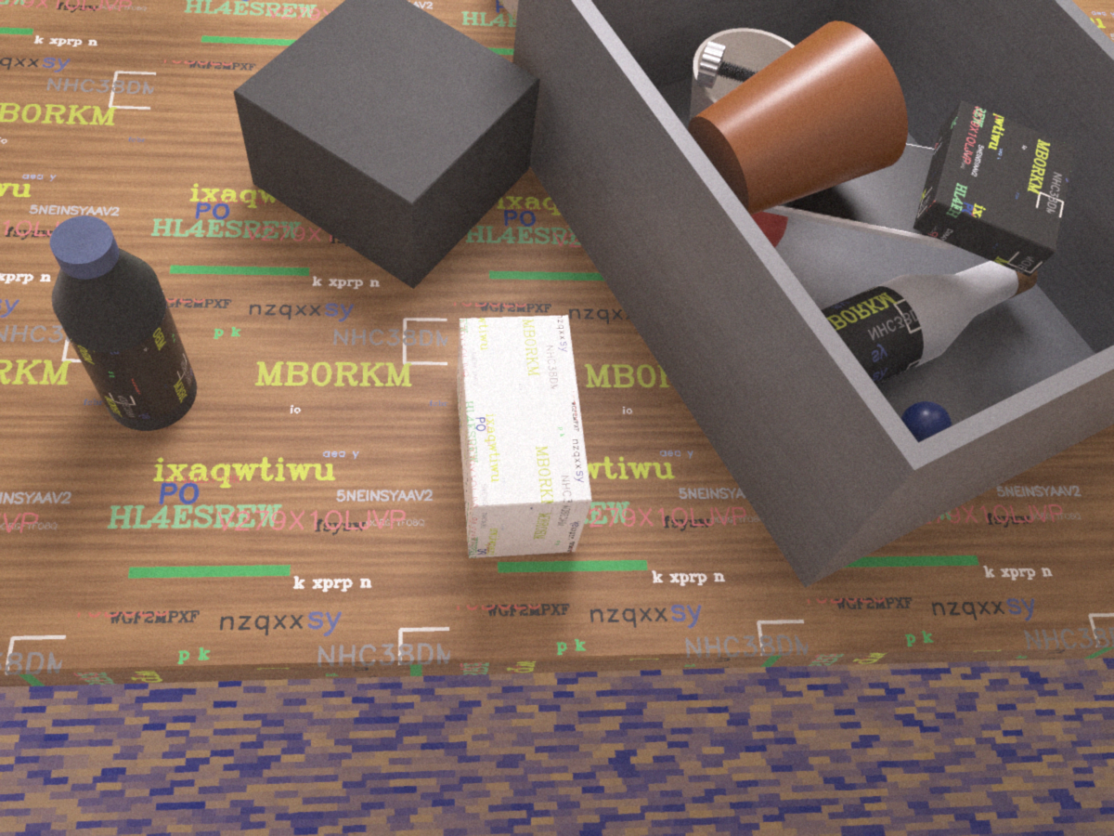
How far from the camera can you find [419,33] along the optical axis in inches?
28.48

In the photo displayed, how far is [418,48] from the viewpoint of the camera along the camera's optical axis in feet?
2.352

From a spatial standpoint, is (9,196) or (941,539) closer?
(941,539)

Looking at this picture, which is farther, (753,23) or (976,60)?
(753,23)

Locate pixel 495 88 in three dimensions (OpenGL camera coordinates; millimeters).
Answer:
(-40, 215, -708)

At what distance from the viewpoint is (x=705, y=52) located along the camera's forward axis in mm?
717

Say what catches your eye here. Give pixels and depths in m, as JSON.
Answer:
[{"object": "box", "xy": [521, 437], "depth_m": 0.604}]

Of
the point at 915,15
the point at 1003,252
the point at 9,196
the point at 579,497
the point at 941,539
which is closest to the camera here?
the point at 579,497

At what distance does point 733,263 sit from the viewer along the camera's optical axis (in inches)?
23.23

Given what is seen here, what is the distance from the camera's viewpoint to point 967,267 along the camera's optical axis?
0.792 meters

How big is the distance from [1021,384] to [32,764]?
4.068 feet

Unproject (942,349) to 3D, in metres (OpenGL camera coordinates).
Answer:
(0.254, 0.045, -0.713)

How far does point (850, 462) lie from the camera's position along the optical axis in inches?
22.14

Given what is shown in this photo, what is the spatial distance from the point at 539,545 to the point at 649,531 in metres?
0.073

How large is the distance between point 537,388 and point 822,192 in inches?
9.05

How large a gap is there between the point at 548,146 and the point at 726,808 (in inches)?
39.14

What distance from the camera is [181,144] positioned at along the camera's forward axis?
2.536ft

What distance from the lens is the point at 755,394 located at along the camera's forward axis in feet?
2.053
